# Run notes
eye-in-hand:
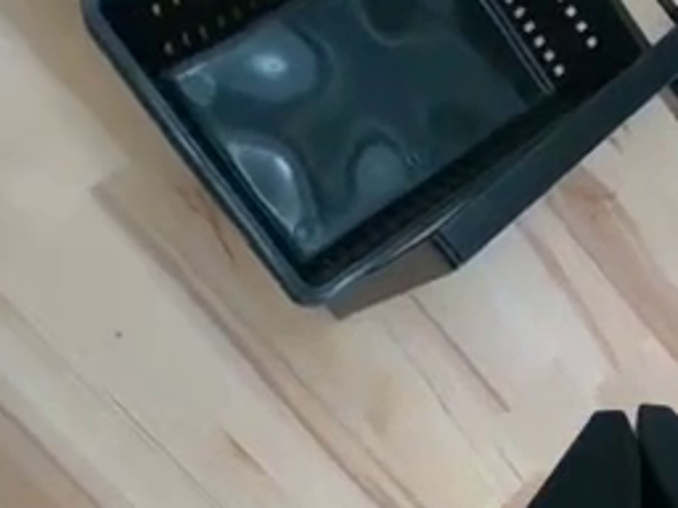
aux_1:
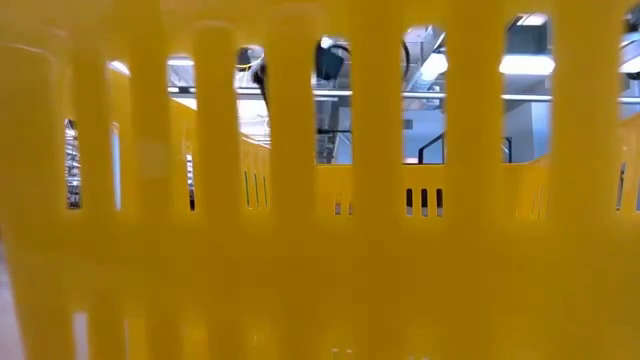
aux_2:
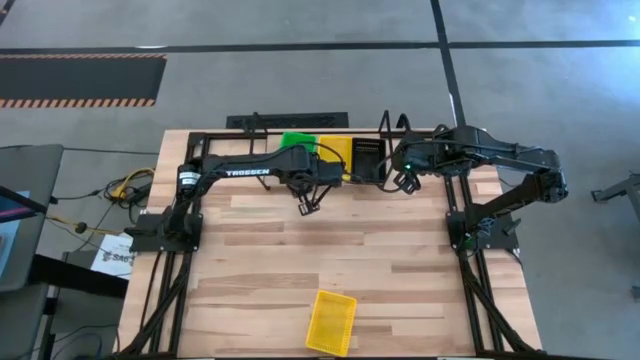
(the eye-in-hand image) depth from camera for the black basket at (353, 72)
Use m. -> 0.335 metres.
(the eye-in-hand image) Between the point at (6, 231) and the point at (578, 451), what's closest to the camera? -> Should be the point at (578, 451).
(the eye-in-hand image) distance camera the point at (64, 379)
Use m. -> Approximately 0.363 metres.
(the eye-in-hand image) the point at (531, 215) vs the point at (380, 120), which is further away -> I think the point at (531, 215).
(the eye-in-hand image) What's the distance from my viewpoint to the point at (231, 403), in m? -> The depth is 0.369 metres.
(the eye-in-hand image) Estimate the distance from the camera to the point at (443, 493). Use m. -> It's about 0.375 metres away.
